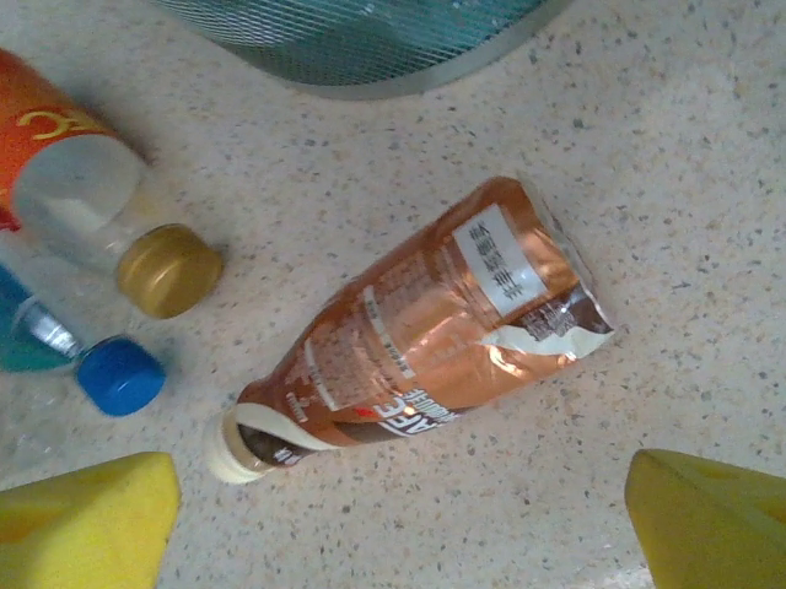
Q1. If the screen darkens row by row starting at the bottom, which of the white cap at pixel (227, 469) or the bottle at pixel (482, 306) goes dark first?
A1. the white cap

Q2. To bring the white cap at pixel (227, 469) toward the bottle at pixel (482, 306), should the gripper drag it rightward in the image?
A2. yes

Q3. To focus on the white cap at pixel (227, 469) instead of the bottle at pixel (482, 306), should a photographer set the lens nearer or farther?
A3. farther

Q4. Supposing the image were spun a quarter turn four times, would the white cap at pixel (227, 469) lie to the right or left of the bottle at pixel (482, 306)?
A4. left

